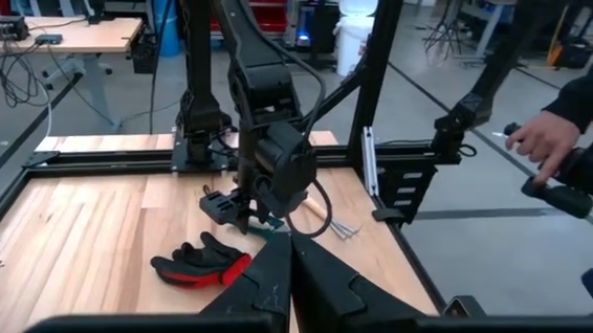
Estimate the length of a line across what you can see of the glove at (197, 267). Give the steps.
Real size ≈ 11.1 cm
Endpoints: (167, 283), (235, 249)
Size in pixels = √((235 − 167)² + (283 − 249)²) = 76 px
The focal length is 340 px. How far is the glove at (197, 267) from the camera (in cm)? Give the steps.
Distance = focal length × real size ÷ size in pixels = 340 × 11.1 ÷ 76 = 49.7 cm
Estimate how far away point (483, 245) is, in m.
1.835
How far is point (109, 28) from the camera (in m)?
2.107
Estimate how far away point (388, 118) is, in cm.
313.9
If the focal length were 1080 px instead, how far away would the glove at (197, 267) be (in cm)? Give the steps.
Distance = focal length × real size ÷ size in pixels = 1080 × 11.1 ÷ 76 = 157.7 cm
